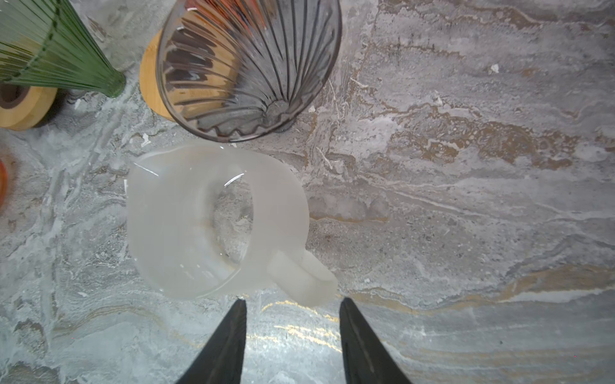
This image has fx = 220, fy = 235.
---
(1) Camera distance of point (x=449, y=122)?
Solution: 167 millimeters
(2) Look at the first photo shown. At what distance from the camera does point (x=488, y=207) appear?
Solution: 154 millimeters
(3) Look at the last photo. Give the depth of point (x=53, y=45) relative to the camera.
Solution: 166 millimeters
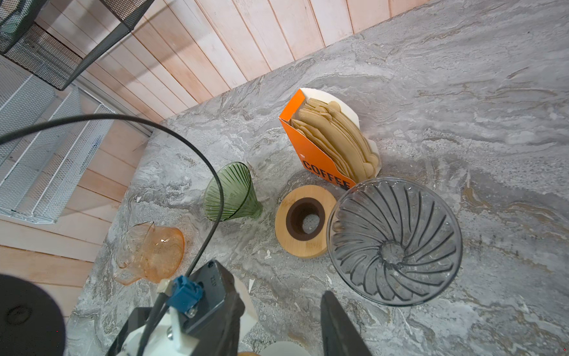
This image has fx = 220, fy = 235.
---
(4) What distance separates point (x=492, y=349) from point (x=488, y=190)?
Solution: 145 millimeters
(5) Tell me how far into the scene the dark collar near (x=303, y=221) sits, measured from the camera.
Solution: 337 millimeters
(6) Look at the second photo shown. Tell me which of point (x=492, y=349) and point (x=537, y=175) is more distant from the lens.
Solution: point (x=537, y=175)
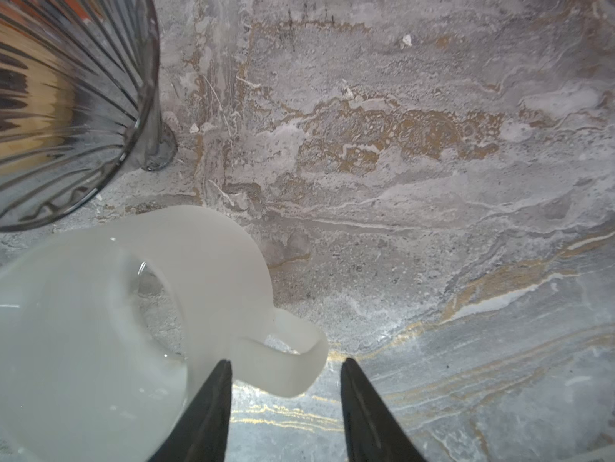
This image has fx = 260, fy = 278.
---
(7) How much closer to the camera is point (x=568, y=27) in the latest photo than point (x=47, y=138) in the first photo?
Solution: 105 millimeters
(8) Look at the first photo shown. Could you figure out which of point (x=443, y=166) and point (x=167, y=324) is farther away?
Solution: point (x=167, y=324)
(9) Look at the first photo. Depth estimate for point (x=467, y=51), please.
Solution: 171 millimeters
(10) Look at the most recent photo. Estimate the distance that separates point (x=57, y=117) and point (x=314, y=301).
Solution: 191 millimeters
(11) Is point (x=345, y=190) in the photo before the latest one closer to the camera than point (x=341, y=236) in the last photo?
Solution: no
